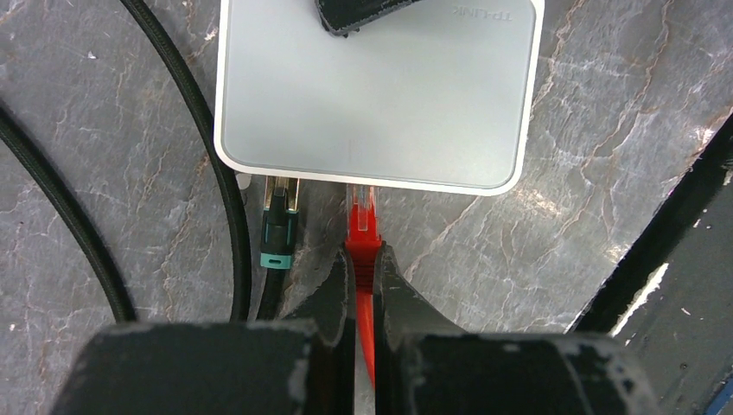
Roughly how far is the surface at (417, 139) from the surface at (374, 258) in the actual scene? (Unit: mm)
About 43 millimeters apart.
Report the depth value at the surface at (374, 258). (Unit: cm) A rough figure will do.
Roughly 13 centimeters.
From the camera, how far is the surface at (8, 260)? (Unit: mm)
That's 147 millimeters.
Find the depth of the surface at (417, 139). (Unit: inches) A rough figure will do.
That's 5 inches.
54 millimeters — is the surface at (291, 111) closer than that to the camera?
nope
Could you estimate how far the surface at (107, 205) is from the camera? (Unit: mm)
146 millimeters, roughly.
